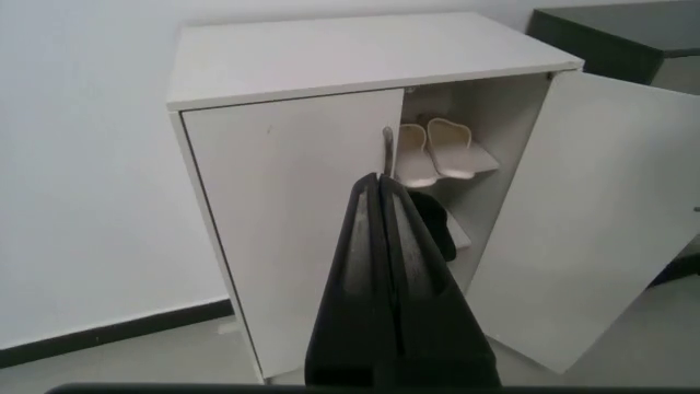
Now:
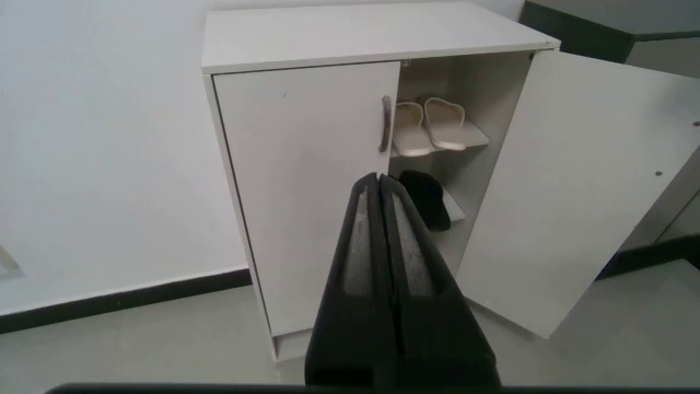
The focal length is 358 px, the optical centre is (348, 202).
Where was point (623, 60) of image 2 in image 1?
[651, 78]
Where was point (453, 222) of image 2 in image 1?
[458, 250]
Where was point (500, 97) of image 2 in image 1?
[512, 119]
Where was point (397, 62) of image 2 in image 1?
[400, 90]
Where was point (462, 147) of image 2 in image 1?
[469, 175]
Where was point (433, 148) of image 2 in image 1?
[438, 176]
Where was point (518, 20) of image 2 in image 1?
[527, 31]
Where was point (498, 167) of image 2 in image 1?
[510, 196]
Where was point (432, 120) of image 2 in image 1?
[436, 143]
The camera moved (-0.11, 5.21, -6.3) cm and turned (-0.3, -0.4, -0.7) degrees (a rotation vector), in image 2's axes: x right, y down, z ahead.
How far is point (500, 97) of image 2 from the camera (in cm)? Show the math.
Same point in image 1: (512, 119)
Lens distortion: small
Without the rotation = (512, 119) rotated by (0.3, 0.4, 0.7) degrees = (516, 119)
Disparity in y = 119 − 97 = 22 px
Pixels from centre = 119 − 202 = -83 px
Depth = (focal length × move down − pixels from centre × move ahead) / disparity = (358 × 5.21 − (-83) × (-6.3)) / 22 = (1865.18 − 522.9) / 22 = 1342.28 / 22 = 61.0 cm
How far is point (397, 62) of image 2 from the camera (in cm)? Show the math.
Same point in image 1: (400, 90)
Lens distortion: small
Without the rotation = (400, 90) rotated by (0.3, 0.4, 0.7) degrees = (404, 88)
Disparity in y = 88 − 62 = 26 px
Pixels from centre = 88 − 202 = -114 px
Depth = (focal length × move down − pixels from centre × move ahead) / disparity = (358 × 5.21 − (-114) × (-6.3)) / 26 = (1865.18 − 718.2) / 26 = 1146.98 / 26 = 44.1 cm
